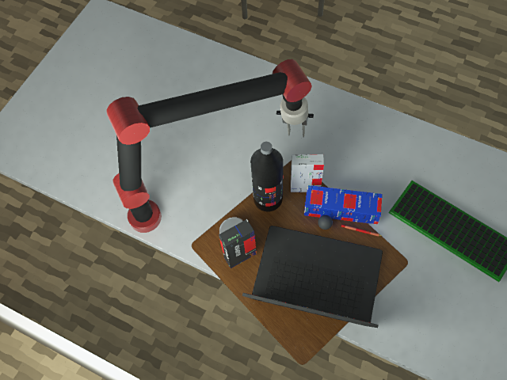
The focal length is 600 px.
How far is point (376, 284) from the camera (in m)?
1.674
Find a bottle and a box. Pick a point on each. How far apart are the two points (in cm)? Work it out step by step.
Bottle: at (267, 177), depth ≈ 159.9 cm
Box: at (343, 204), depth ≈ 172.7 cm
Gap in the image plane ≈ 23.4 cm
Depth gap = 172.7 - 159.9 = 12.8 cm
Straight-line distance = √(gap in the image plane² + depth gap²) = √(23.4² + 12.8²) = 26.7 cm
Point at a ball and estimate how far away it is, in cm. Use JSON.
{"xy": [325, 222], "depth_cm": 173.1}
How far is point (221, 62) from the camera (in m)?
2.054
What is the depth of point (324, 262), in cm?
170.8
